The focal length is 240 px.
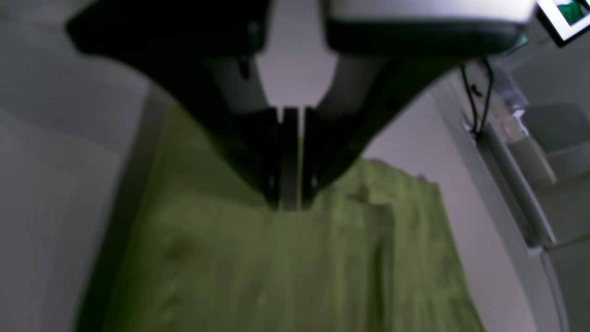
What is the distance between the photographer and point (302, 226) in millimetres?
151

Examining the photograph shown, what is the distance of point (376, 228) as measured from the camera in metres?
0.20

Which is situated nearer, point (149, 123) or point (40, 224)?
point (40, 224)

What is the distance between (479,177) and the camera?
0.43 meters

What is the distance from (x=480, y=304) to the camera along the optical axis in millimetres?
249

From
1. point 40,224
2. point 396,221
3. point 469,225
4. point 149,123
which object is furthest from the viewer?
point 469,225

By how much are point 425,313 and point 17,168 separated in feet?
0.83

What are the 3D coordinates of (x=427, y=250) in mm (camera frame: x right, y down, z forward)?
(126, 81, 230)

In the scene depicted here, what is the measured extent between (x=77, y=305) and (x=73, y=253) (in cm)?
1.8

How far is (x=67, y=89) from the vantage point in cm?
10.6

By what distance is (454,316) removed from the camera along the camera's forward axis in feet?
0.70

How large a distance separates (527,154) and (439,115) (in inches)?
12.97

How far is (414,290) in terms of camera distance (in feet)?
0.64

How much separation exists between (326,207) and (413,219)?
11.8 cm

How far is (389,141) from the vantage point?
0.911 ft

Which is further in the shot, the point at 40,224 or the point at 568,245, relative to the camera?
the point at 568,245

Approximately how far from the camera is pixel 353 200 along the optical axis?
0.19m

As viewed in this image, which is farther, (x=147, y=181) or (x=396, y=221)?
(x=396, y=221)

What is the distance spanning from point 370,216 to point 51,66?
21.2 centimetres

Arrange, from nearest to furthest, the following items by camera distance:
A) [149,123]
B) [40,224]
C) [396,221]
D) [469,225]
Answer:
[40,224] → [149,123] → [396,221] → [469,225]

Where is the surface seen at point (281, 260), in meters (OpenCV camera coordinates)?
(-0.007, 0.055, 0.134)

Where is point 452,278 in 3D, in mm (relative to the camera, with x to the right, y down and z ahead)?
(151, 108, 235)

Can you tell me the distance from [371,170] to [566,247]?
43.2 centimetres
